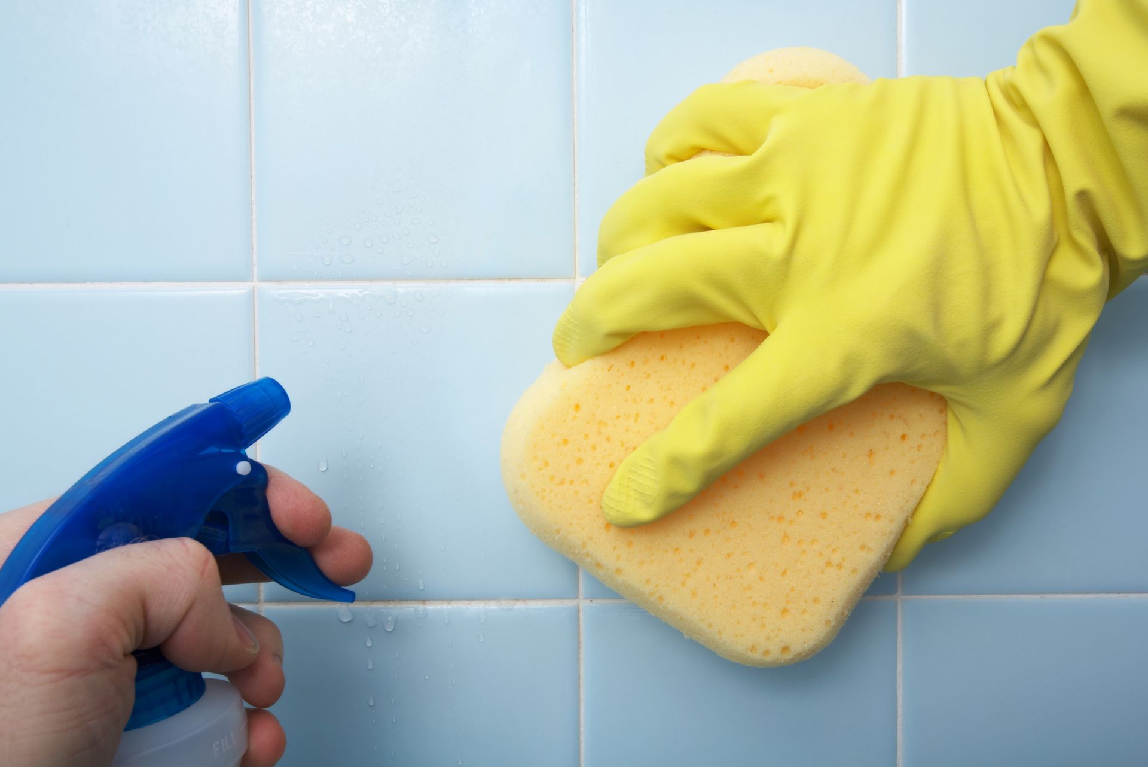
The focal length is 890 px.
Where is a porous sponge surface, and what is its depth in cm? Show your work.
Position in the image: (746, 520)
Edges: (505, 444), (898, 534)
Size in pixels = √((898 - 505)² + (534 - 444)²) = 403 px
True size ≈ 12.8 cm
Depth = focal length × true size / size in pixels = 890 × 12.8 / 403 = 28.3 cm
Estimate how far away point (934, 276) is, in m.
0.25
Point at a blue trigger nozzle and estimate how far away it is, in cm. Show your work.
Position in the image: (256, 407)
Edges: (232, 413), (287, 397)
Size in pixels = √((287 - 232)² + (413 - 397)²) = 57 px
True size ≈ 1.7 cm
Depth = focal length × true size / size in pixels = 890 × 1.7 / 57 = 26.5 cm
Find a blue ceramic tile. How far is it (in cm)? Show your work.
Position in the image: (415, 427)
Edges: (357, 287), (486, 597)
Size in pixels = √((486 - 357)² + (597 - 287)²) = 336 px
True size ≈ 11.8 cm
Depth = focal length × true size / size in pixels = 890 × 11.8 / 336 = 31.3 cm
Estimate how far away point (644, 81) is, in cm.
31.0
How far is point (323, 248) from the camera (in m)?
0.31
